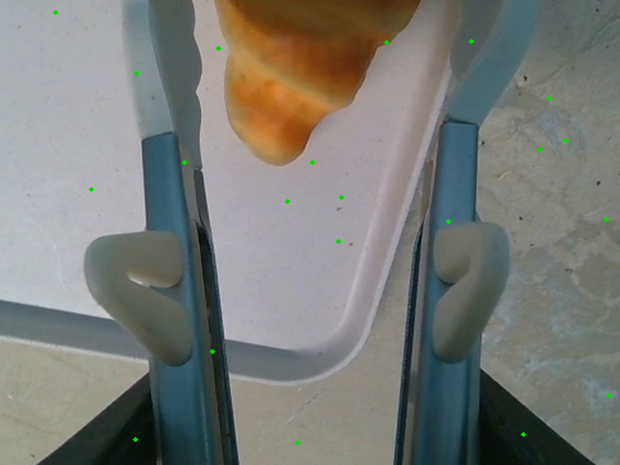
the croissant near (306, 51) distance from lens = 13.3 cm.
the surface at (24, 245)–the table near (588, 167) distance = 22.1 cm.
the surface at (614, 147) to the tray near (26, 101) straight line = 21.5 cm.
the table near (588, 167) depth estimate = 18.9 cm.
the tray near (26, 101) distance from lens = 17.4 cm.
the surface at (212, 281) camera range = 8.3 cm.
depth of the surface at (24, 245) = 19.7 cm.
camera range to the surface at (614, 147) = 18.6 cm.
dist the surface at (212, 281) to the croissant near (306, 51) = 7.7 cm.
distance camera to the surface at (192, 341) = 7.6 cm.
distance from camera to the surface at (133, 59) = 8.6 cm.
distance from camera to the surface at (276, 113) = 15.1 cm.
